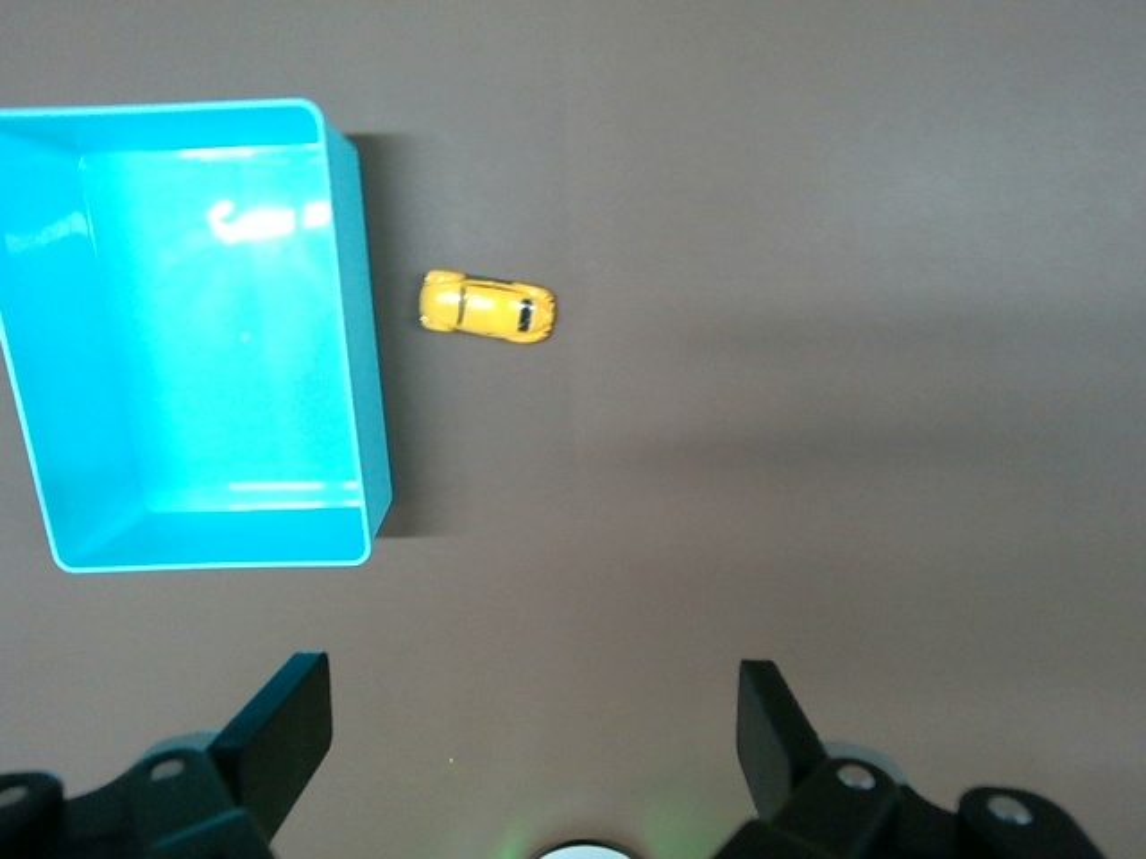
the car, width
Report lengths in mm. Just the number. 43
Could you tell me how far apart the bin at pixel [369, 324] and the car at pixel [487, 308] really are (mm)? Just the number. 97
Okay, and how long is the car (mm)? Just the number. 108
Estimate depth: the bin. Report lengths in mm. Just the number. 550
